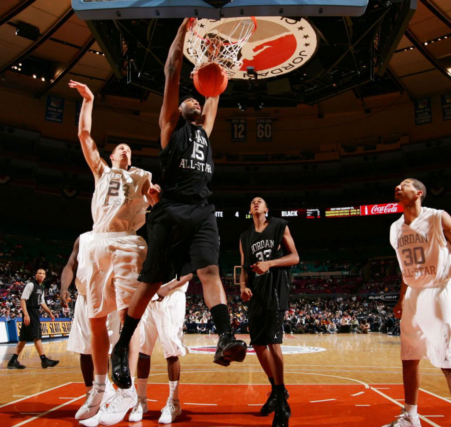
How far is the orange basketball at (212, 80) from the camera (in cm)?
337.5
